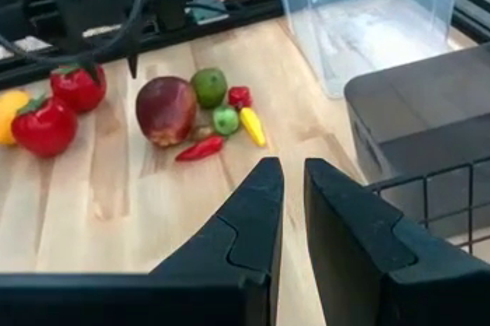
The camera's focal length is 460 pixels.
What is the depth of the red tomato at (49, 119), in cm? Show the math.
True span ~ 6.4 cm
Edge pixels: (28, 149), (63, 102)
Span in pixels = sqrt((63 - 28)**2 + (149 - 102)**2) = 59 px
Distance = focal length * true span / span in pixels = 460 * 6.4 / 59 = 49.9 cm
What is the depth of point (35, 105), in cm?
51.4
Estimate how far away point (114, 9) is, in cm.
37.1
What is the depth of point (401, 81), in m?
0.425
